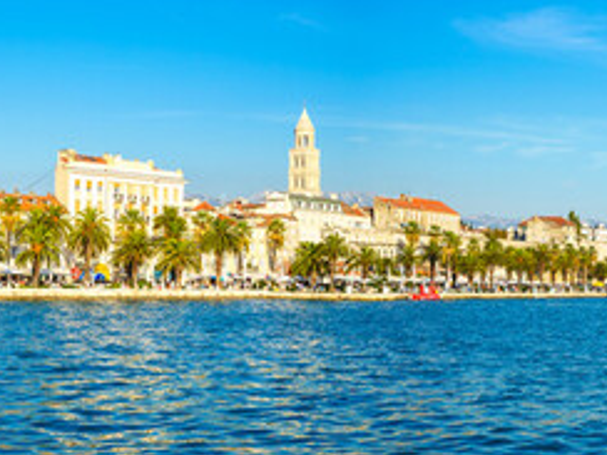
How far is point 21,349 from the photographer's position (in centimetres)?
3929

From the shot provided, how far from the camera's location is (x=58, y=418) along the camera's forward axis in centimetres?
2193

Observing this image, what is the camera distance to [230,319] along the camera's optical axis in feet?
219

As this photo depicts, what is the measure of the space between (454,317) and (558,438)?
58786 millimetres

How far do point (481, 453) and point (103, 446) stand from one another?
17.6ft

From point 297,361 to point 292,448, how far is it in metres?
17.6

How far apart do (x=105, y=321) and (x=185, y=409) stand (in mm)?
37479

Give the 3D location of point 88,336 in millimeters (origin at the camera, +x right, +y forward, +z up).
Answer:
(-7658, 47394, -3906)

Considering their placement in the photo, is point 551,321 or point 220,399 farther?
point 551,321

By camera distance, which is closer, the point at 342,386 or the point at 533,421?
the point at 533,421

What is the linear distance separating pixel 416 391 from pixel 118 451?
10719mm

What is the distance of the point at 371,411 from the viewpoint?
78.5ft

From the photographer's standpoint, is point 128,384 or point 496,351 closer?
point 128,384

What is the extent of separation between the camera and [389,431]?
20988 millimetres

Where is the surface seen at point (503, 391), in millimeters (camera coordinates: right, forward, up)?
(4284, 28098, -3509)

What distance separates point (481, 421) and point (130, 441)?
6373 millimetres

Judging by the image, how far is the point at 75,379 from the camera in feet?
96.9

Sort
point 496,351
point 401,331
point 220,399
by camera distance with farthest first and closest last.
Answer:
1. point 401,331
2. point 496,351
3. point 220,399

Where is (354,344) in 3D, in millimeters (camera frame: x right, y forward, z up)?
(1797, 46204, -4095)

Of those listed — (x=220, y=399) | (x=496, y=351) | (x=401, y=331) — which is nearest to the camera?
(x=220, y=399)

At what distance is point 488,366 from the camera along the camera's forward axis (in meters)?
35.5

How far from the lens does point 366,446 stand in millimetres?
19236

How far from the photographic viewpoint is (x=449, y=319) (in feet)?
243
